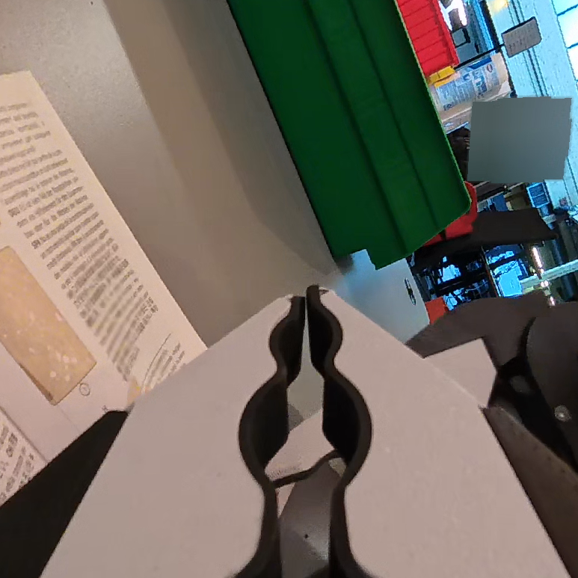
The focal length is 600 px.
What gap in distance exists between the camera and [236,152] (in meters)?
0.34

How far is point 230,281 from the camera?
0.26m

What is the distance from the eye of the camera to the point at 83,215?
0.18 metres

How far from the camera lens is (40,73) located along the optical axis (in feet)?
0.64

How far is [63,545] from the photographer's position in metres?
0.07

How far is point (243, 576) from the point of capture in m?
0.07
